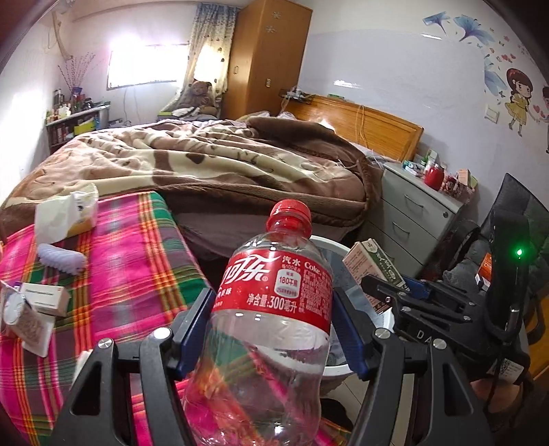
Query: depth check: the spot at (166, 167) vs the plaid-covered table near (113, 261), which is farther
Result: The spot at (166, 167) is the more distant one.
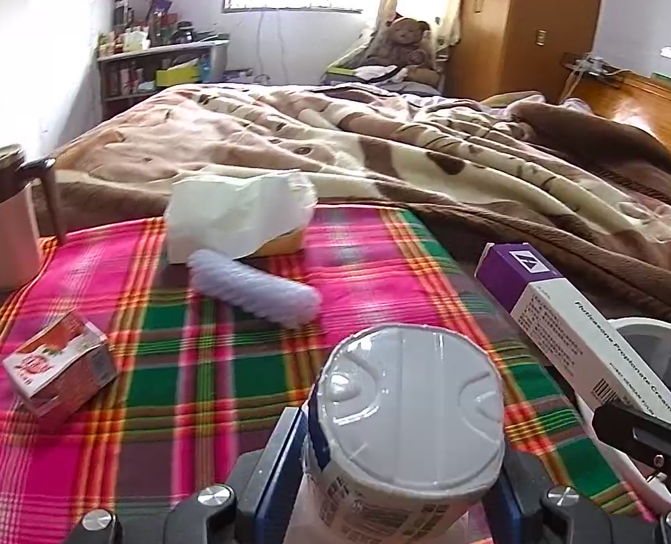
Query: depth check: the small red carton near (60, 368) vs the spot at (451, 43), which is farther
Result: The spot at (451, 43) is the more distant one.
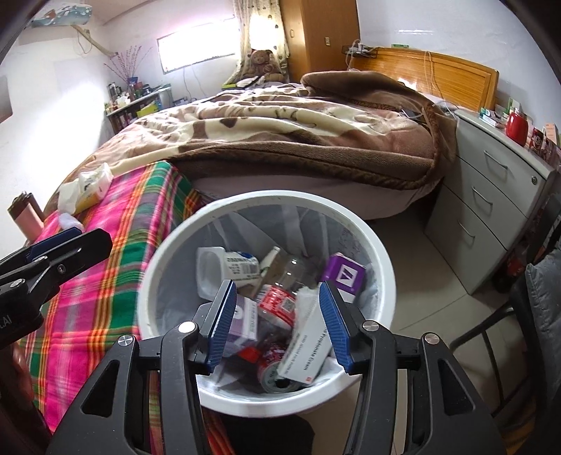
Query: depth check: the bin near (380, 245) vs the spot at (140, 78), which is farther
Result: The spot at (140, 78) is the more distant one.
